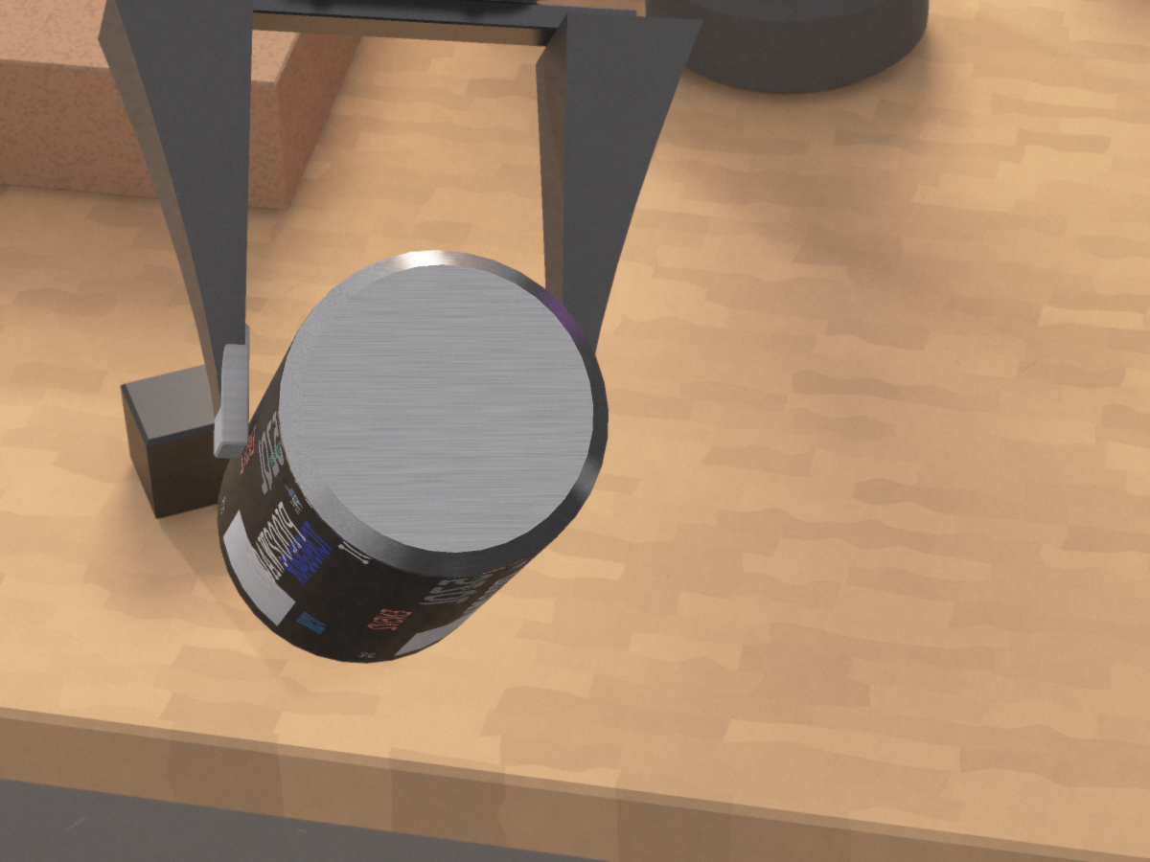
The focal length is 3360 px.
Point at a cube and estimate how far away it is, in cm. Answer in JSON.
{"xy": [173, 440], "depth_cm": 94.2}
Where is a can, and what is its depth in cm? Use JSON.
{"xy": [411, 455], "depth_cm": 65.5}
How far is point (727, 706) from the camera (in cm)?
89.5
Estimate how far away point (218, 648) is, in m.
0.917
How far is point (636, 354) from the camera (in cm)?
101.2
